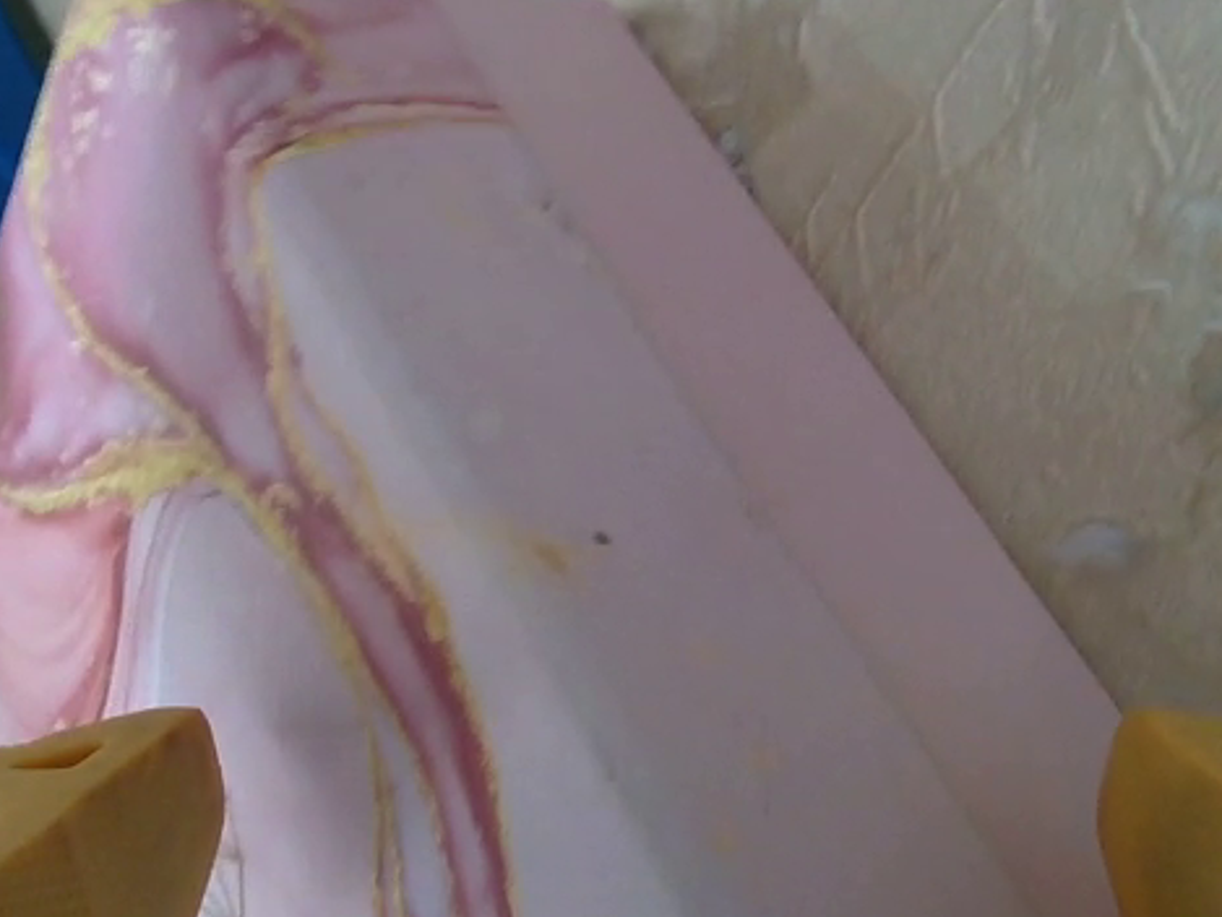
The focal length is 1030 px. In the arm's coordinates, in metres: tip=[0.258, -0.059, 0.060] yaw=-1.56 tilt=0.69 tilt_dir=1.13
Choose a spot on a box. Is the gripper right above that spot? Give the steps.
Box: pixel (558, 553)
Where the gripper would land: (660, 757)
Gap right in the picture ≈ -0.005 m
Gap up in the picture ≈ 0.020 m
Picture right, in the arm's axes = (cos(yaw), sin(yaw)) = (cos(-1.56), sin(-1.56)) = (0.011, -1.000)
Picture up, in the arm's axes = (-sin(yaw), cos(yaw)) = (1.000, 0.011)
Move = gap right · picture right + gap up · picture up = -0.005 · (0.011, -1.000) + 0.020 · (1.000, 0.011) = (0.020, 0.005) m
Goal = tip + move = (0.258, -0.059) + (0.020, 0.005) = (0.278, -0.054) m
Distance to move = √(0.020² + 0.005²) = 0.021 m
Lined up (within 0.02 m)? 0.021 ≥ 0.02, so no
